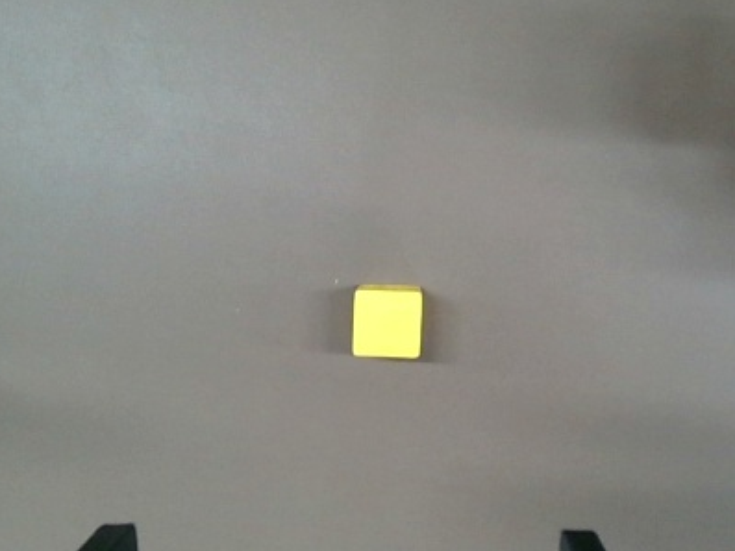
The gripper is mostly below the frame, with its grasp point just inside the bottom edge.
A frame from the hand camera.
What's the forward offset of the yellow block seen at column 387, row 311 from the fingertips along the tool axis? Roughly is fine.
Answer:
Approximately 0.37 m
